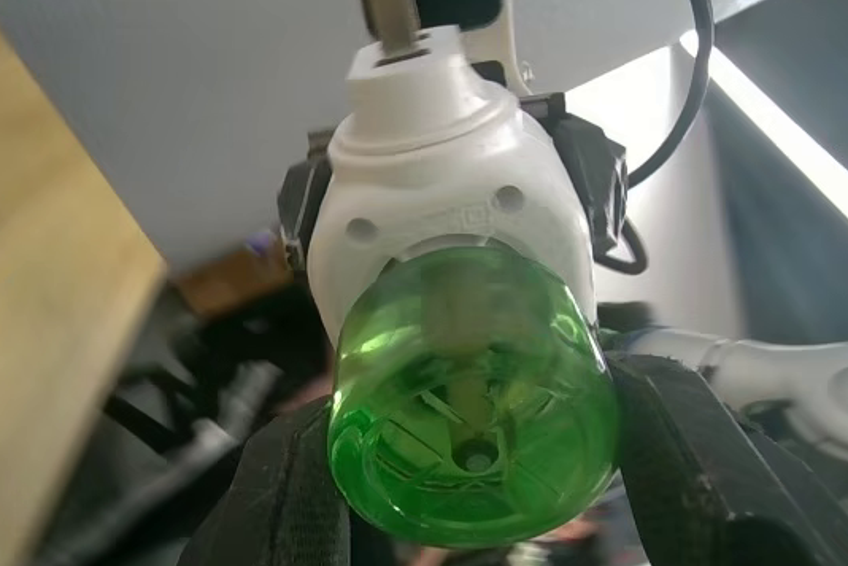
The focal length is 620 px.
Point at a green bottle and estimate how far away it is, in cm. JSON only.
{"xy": [475, 418], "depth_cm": 8.6}
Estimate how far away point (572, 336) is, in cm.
8.6
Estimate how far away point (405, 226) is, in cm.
11.1
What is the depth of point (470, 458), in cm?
8.9
